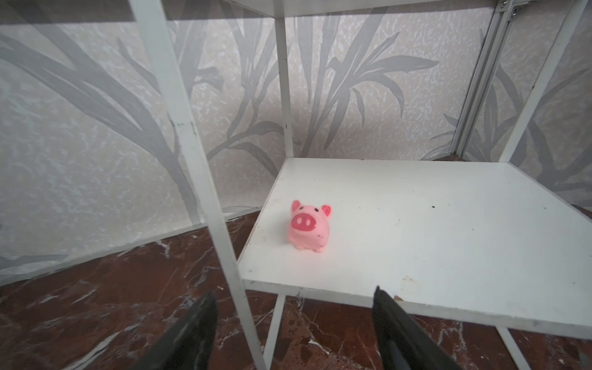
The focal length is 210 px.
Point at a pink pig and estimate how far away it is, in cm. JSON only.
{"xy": [309, 221], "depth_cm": 14.2}
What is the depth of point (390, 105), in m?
0.543
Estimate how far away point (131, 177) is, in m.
0.400
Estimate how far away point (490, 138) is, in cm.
60.9
